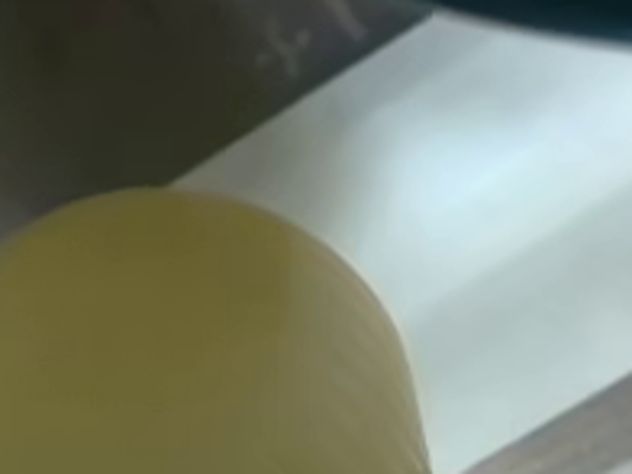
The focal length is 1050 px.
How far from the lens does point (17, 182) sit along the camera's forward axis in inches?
7.33

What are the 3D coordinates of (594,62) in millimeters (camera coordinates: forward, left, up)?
(172, -47, 29)

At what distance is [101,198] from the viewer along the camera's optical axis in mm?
178

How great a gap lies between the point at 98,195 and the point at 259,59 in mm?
36

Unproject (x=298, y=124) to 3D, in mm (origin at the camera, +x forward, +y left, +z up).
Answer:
(179, 2, 19)

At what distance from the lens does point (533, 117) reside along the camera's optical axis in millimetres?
175

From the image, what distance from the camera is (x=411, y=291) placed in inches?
7.21

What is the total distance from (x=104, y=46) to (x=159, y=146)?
0.73 inches

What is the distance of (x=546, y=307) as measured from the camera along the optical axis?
0.182 metres

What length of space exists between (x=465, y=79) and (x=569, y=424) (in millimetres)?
66

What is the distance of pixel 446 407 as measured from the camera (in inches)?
7.37

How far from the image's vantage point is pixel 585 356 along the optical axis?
0.184 m

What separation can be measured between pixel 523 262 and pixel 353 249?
30 millimetres

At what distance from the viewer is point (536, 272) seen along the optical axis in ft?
0.594

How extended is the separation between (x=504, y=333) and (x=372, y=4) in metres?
0.061

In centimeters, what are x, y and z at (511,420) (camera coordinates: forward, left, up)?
(18.7, -3.6, -3.4)

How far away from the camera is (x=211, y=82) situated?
0.181m
